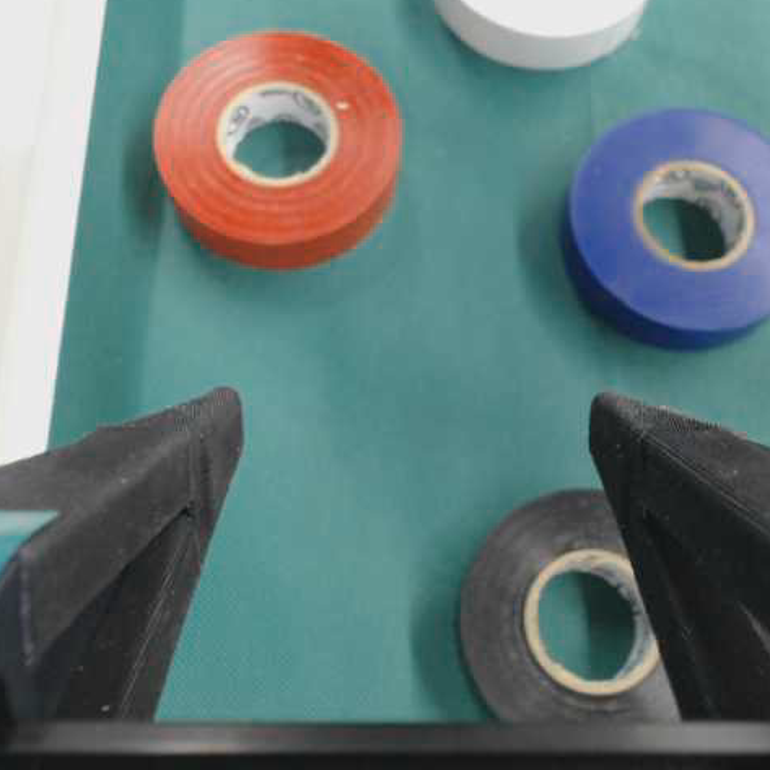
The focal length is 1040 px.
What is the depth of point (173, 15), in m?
0.347
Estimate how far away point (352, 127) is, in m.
0.313
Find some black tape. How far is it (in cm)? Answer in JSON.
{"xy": [568, 521], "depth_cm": 27.8}
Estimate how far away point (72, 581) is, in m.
0.108
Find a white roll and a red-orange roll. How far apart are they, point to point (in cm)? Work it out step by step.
White roll: pixel (523, 28), depth ≈ 32.8 cm
Red-orange roll: pixel (258, 78), depth ≈ 31.7 cm
Offset in the image plane ≈ 8.5 cm
Depth offset = 32.8 − 31.7 = 1.1 cm
Distance = √(offset in the image plane² + depth offset²) = √(8.5² + 1.1²) = 8.6 cm
